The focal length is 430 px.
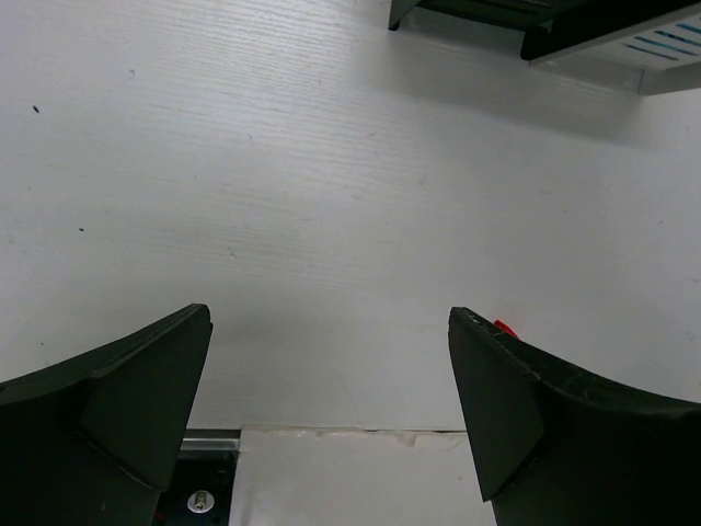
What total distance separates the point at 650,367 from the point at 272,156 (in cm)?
39.5

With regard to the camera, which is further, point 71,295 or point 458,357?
point 71,295

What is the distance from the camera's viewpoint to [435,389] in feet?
1.16

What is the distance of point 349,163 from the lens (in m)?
0.29

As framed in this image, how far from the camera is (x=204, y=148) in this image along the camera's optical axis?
272mm

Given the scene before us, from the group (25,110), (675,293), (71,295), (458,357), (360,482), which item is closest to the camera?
(458,357)

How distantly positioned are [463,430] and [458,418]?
0.01 meters

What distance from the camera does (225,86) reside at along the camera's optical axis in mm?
266

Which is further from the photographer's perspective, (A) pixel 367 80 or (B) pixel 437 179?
(B) pixel 437 179

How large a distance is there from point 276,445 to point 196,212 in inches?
7.31

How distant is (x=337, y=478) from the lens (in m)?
0.35

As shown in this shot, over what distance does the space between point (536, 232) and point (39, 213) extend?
348 millimetres

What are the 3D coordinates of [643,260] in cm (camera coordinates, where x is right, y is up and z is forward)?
(26.2, 0.6, 37.0)

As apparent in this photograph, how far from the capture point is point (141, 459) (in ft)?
0.34

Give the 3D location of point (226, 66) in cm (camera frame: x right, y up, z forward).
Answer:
(-7.1, 12.4, 26.3)

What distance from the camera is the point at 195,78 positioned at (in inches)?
10.28

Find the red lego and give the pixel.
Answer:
(505, 327)

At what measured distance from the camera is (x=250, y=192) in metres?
0.28
